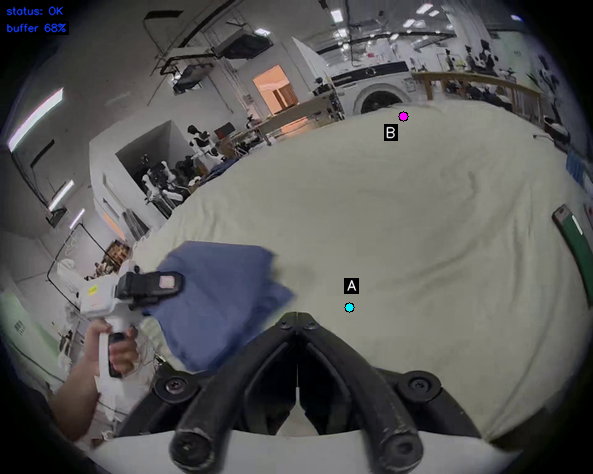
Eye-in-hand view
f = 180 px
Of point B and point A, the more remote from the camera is point B.
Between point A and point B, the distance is 26.6 inches.
